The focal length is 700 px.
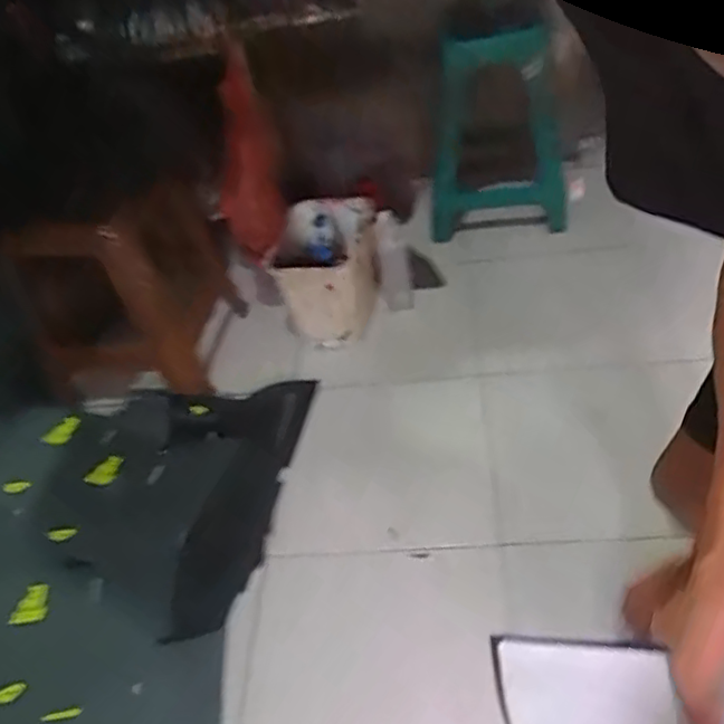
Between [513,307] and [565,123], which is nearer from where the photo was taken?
[513,307]

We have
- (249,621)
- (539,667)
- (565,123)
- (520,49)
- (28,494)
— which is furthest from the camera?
(565,123)

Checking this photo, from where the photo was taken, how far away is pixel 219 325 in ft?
5.164

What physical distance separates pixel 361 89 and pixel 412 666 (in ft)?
4.383

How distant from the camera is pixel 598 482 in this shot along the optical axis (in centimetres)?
118.2

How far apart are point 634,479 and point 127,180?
1047mm

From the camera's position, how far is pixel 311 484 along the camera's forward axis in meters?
1.239

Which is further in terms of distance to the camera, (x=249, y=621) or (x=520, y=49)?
(x=520, y=49)

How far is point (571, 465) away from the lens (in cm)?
121.1

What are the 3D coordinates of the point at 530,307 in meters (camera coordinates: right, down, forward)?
(0.348, -0.112, 1.450)

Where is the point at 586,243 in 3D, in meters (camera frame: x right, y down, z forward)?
(0.481, -0.256, 1.506)

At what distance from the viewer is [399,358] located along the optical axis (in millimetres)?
1448

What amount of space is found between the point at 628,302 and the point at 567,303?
0.382ft

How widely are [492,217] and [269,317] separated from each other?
1.928 feet

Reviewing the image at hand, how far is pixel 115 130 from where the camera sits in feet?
4.159

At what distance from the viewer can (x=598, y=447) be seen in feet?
4.011

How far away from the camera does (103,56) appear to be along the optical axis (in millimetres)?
1249

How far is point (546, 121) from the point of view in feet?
5.369

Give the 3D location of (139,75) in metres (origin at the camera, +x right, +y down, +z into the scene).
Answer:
(-0.444, -0.571, 1.397)

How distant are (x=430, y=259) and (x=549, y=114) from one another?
447mm

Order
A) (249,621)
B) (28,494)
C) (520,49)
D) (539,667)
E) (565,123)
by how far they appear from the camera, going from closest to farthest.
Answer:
1. (539,667)
2. (249,621)
3. (28,494)
4. (520,49)
5. (565,123)

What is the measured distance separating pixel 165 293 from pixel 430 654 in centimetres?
84.1

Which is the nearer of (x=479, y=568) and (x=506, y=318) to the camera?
(x=479, y=568)
